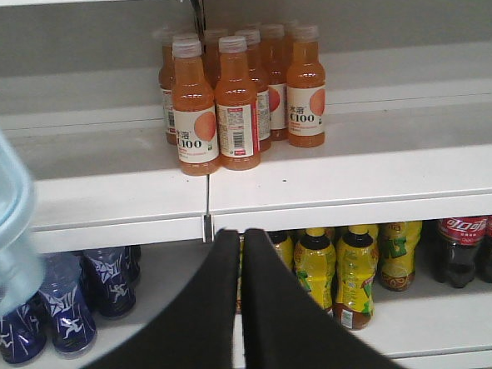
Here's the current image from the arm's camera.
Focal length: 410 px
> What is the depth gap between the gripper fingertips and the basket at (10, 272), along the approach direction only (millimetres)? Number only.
156
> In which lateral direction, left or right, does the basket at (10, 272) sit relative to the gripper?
left
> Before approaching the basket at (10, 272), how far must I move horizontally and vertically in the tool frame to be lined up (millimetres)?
171 to the left; 120 down
